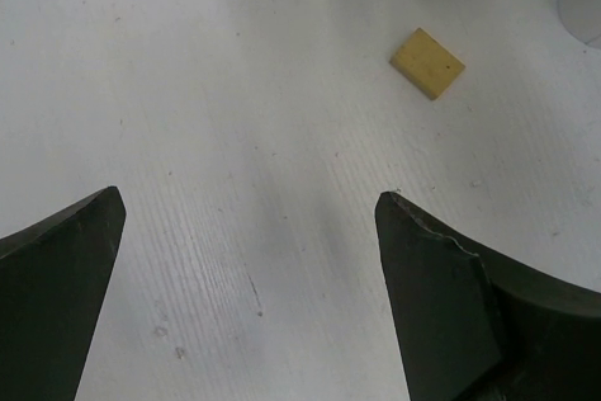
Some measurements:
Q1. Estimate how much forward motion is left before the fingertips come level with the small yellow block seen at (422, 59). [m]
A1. About 0.118 m

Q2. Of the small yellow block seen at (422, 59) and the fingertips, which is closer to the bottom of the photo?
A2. The fingertips

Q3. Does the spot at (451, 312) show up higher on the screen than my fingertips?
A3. No

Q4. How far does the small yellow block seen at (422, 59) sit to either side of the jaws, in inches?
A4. Right 3.4 in

